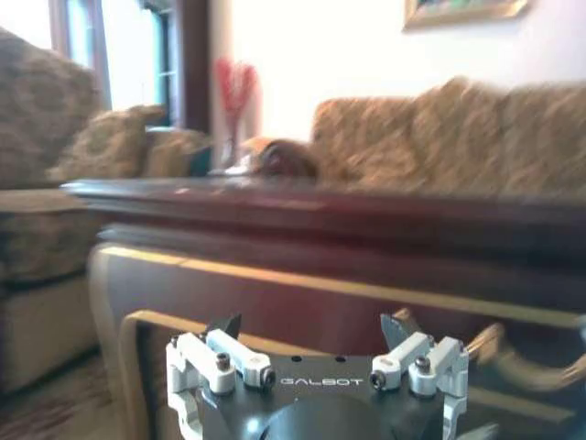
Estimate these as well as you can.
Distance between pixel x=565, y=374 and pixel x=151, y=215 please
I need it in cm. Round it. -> Just about 70 cm.
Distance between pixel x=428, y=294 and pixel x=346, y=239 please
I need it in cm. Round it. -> Just about 13 cm.
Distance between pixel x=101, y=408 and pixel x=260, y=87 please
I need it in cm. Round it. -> Just about 239 cm.
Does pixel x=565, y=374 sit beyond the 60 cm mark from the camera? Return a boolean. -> False
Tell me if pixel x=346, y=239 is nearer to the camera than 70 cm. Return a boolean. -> True
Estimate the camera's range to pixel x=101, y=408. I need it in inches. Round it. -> It's about 33 in away.
